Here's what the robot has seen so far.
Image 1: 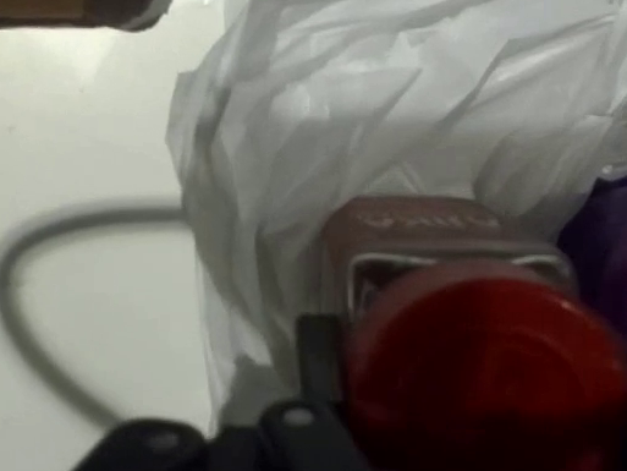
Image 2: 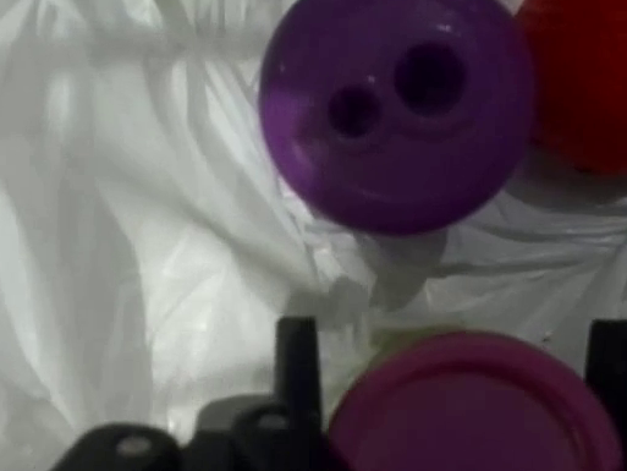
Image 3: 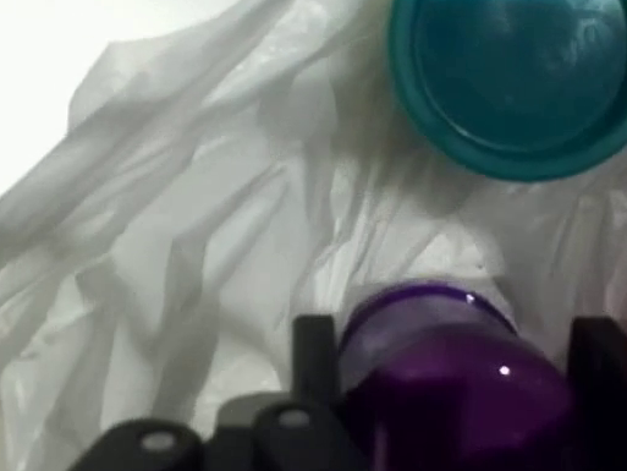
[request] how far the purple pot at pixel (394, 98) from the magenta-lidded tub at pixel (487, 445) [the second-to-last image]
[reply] 2.2in
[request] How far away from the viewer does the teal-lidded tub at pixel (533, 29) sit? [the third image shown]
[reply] 6.4in
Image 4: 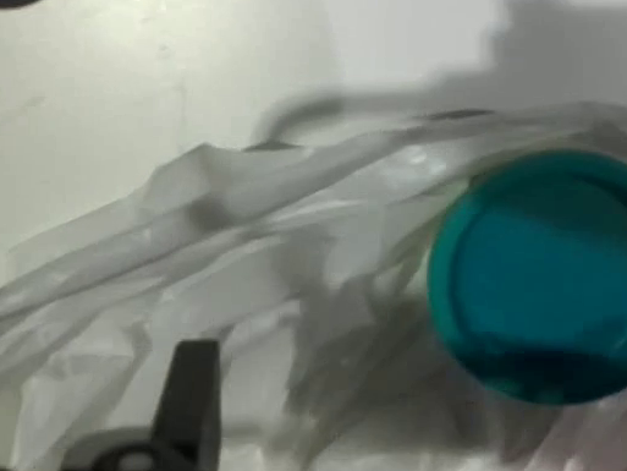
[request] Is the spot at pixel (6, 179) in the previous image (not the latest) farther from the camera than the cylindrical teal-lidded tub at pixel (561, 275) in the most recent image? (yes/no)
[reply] yes
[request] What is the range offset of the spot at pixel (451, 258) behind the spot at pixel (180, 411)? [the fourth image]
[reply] 1.9in
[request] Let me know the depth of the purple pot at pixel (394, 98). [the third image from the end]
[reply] 5.6in
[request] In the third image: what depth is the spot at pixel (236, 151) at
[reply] 7.0in
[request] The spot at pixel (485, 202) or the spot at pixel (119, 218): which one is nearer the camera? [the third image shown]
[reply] the spot at pixel (119, 218)
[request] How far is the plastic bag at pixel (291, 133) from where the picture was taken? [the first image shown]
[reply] 7.7in
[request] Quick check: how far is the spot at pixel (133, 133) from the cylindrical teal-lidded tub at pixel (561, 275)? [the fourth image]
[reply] 4.5in
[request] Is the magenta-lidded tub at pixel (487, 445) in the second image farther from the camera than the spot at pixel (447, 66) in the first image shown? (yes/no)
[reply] no
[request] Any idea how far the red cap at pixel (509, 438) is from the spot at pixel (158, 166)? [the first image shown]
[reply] 5.2in
